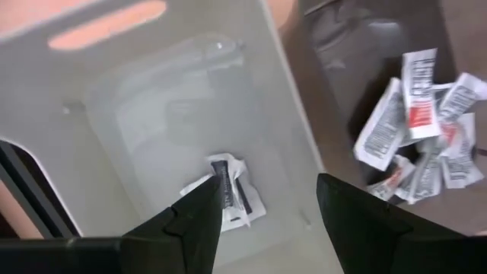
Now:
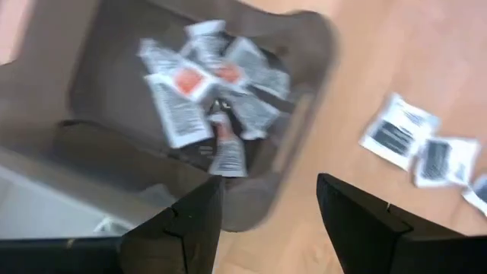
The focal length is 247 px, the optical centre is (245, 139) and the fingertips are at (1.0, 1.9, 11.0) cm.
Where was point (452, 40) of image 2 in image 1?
out of view
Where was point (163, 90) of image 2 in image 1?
[395, 100]
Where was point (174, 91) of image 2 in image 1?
[405, 111]
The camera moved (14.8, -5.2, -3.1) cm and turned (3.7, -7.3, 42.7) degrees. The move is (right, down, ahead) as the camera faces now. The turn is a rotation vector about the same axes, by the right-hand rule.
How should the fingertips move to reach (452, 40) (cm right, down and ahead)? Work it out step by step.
In image 1: out of view, so can't triangulate
Depth by eye ≈ 22.0 cm
Right of the camera ≈ 18.7 cm
Down from the camera ≈ -8.9 cm
From the fingertips = (right, down, depth) − fingertips = (18.7, -8.9, 22.0) − (1.0, 1.9, 11.0) = (17.7, -10.8, 11.0) cm
Between the fingers? no
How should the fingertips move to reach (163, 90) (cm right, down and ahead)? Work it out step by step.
In image 1: (395, 100)
Lens distortion: small
Without the rotation = (395, 100) rotated by (-3.7, 7.3, -42.7) degrees = (368, 5)
Parallax in x = 368 − 163 = 205 px
Pixels from centre = 368 − 245 = 123 px
Depth = (focal length × move right − pixels from centre × move ahead) / parallax = (247 × 14.8 − 123 × (-3.1)) / 205 = (3655.6 − (-381.3)) / 205 = 4036.9 / 205 = 19.7 cm
Right of the camera = (x − centre x) × depth / focal length = (163 − 245) × 19.7 / 247 = -6.5 cm
Down from the camera = (y − centre y) × depth / focal length = (90 − 139) × 19.7 / 247 = -3.9 cm
From the fingertips = (right, down, depth) − fingertips = (-6.5, -3.9, 19.7) − (1.0, 1.9, 11.0) = (-7.5, -5.8, 8.7) cm
Between the fingers? no
